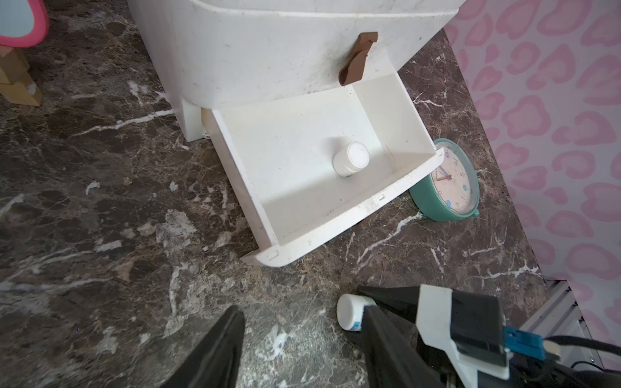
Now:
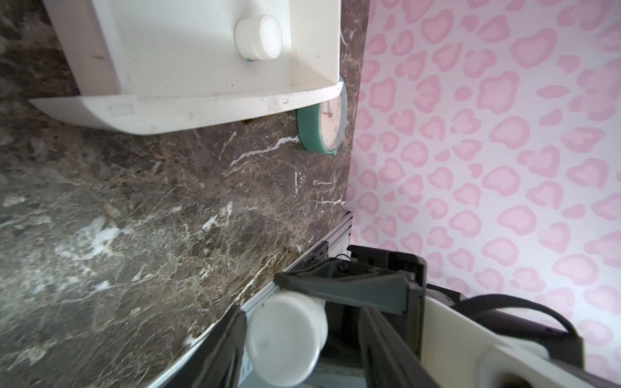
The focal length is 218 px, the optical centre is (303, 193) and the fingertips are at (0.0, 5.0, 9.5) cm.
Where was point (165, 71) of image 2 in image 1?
[296, 212]
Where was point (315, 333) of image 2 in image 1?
out of view
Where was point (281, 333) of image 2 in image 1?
out of view
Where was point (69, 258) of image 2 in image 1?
[262, 358]
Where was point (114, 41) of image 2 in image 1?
[264, 220]
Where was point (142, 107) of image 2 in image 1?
[282, 249]
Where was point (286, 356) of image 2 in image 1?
out of view
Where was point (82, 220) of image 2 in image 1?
[266, 328]
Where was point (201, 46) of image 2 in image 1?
[313, 186]
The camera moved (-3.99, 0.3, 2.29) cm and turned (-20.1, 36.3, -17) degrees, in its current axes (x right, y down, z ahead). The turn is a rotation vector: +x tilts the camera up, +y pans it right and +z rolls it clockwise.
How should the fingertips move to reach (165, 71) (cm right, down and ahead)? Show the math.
Match in image 1: (296, 212)
Lens distortion: small
With the camera's turn undone = (296, 212) rotated by (20.1, -36.3, 17) degrees = (135, 97)
Shift in x = 135 - 165 = -30 px
Pixels from centre = 135 - 303 = -168 px
Depth = (focal length * move right - pixels from centre * move ahead) / shift = (218 * (-3.99) - (-168) * 2.29) / (-30) = (-869.82 - (-384.72)) / (-30) = -485.1 / (-30) = 16.2 cm
Right of the camera ~ -10.3 cm
Down from the camera ~ -8.5 cm
Offset = (right, down, depth) - fingertips = (-10.3, -8.5, 16.2) - (0.0, 5.0, 9.5) = (-10.3, -13.5, 6.7) cm
Between the fingers? no
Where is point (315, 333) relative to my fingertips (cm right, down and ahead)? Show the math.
Match in image 1: out of view, so can't triangulate
Depth by eye ~ 9.3 cm
Right of the camera ~ 0.5 cm
Down from the camera ~ 5.6 cm
Offset = (right, down, depth) - fingertips = (0.5, 5.6, 9.3) - (0.0, 5.0, 9.5) = (0.5, 0.6, -0.2) cm
Between the fingers? yes
